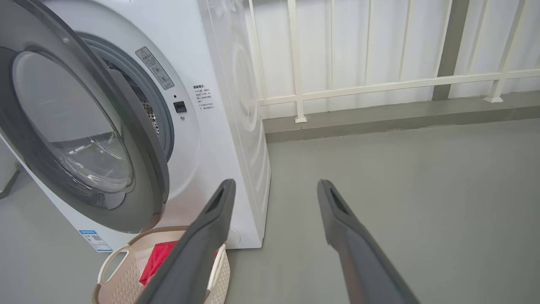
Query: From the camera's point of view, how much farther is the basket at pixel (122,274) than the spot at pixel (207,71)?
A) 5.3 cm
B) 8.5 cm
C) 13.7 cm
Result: C
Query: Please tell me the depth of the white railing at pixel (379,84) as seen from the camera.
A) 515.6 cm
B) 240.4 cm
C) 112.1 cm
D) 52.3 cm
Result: C
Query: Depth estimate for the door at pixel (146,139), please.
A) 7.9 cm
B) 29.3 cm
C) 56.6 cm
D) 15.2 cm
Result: B
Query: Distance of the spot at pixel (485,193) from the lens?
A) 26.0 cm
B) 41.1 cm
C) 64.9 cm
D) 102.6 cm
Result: C
